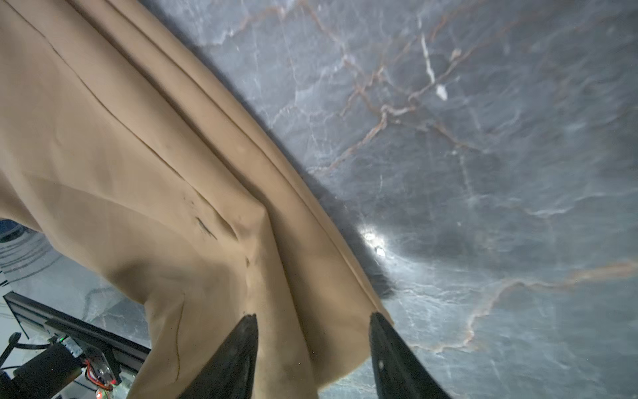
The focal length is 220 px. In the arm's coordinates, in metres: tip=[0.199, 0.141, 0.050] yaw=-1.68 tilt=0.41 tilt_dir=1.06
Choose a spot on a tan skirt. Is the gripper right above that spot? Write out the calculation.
Tan skirt: pixel (137, 172)
Spot straight below the gripper: (340, 272)
Gap right in the image ≈ -0.146 m
Gap up in the image ≈ 0.046 m
Image right, in the arm's axes = (cos(yaw), sin(yaw)) = (cos(-1.68), sin(-1.68)) = (-0.109, -0.994)
Image up, in the arm's axes = (-sin(yaw), cos(yaw)) = (0.994, -0.109)
Move = gap right × image right + gap up × image up = -0.146 × (-0.109, -0.994) + 0.046 × (0.994, -0.109) = (0.062, 0.140) m
Goal = tip + move = (0.199, 0.141) + (0.062, 0.140) = (0.261, 0.281) m
Distance to move = √(0.062² + 0.140²) = 0.153 m
Lined up (within 0.02 m)? 0.153 ≥ 0.02, so no
